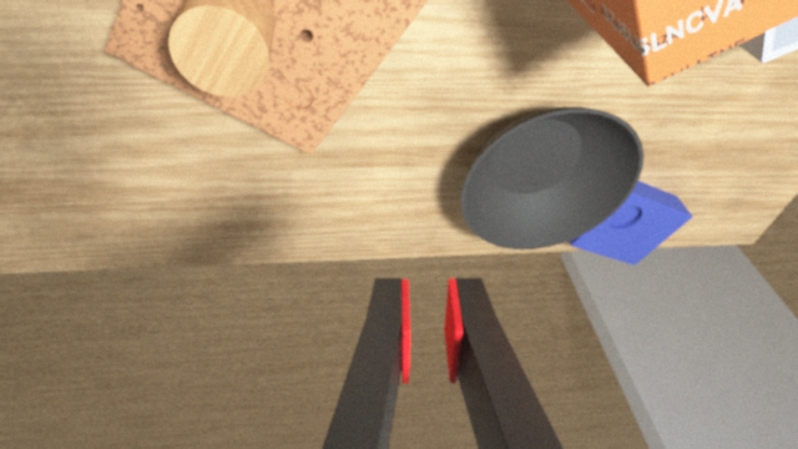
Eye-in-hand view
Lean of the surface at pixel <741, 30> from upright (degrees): 90
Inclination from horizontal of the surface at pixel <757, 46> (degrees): 89
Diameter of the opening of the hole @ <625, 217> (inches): 1.1
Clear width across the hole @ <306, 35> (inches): 0.3
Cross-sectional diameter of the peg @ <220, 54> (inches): 1.9
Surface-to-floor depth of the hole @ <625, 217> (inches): 0.2
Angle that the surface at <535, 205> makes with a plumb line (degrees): 48
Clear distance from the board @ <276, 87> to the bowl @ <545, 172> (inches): 3.6
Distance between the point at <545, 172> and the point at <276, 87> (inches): 8.9
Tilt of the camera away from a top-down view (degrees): 46
